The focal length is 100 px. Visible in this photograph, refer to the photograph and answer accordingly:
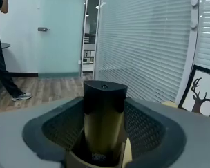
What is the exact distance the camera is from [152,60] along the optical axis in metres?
0.576

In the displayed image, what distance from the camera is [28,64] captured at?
73.53 inches

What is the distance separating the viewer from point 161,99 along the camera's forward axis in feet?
1.904

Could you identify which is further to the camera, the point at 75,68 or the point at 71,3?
the point at 75,68

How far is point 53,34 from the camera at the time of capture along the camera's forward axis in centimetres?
178.8

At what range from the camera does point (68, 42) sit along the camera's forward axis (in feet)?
6.488

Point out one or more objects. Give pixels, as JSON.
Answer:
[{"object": "bottle", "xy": [104, 115]}]

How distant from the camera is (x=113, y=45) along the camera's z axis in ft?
3.104

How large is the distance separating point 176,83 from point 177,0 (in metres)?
0.417

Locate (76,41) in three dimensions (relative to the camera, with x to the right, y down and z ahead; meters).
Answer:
(-0.609, -0.867, 2.047)

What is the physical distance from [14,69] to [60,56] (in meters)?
1.044

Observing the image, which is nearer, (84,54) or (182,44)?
(182,44)

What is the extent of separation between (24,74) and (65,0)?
1762mm

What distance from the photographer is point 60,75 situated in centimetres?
224.3

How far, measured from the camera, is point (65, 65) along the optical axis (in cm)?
219.7

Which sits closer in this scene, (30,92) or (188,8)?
(188,8)

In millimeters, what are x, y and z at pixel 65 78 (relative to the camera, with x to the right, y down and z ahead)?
(-880, -93, 2288)

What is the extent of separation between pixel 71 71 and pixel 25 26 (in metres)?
1.355
